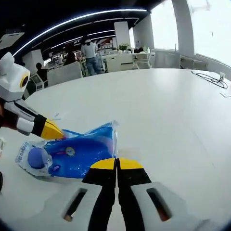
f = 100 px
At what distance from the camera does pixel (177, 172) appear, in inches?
6.3
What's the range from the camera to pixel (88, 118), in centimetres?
34.9
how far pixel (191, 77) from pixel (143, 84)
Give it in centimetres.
44.8
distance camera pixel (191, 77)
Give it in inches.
22.9
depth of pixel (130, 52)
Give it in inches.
106.1
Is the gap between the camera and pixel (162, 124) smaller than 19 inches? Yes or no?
yes
